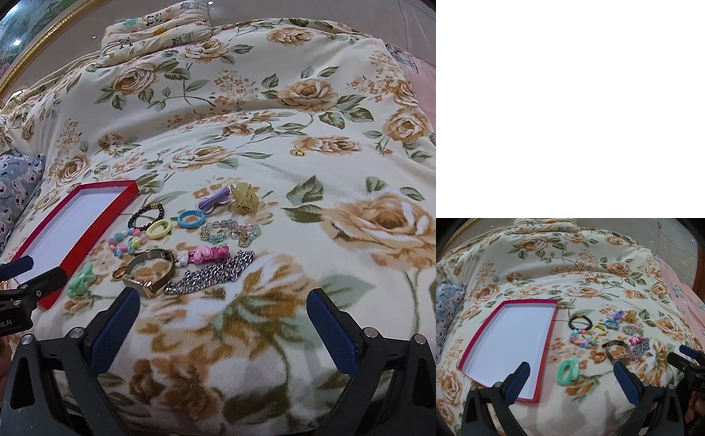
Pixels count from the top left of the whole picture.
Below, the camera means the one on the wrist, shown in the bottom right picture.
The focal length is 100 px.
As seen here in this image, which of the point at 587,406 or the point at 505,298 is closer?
the point at 587,406

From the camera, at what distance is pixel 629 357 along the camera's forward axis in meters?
0.18

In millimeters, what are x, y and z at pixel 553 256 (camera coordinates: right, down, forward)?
(-106, -451, 482)

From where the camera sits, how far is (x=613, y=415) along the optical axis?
110 millimetres

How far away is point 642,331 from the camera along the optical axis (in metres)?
0.25

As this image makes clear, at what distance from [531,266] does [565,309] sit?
0.40 meters

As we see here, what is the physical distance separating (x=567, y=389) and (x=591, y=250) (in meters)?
0.73

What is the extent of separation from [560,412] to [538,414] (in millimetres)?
35

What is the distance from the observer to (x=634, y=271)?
54.7 cm

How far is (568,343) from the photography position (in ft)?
0.73

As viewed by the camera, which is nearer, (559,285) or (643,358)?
(643,358)

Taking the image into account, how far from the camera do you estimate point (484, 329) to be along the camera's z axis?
0.741 ft

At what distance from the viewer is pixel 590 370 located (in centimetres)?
17.2

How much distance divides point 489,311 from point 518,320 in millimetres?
224

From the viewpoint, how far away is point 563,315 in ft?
1.01

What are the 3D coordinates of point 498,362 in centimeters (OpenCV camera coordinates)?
(-16.1, 6.5, 18.1)

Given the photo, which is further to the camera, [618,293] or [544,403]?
[618,293]
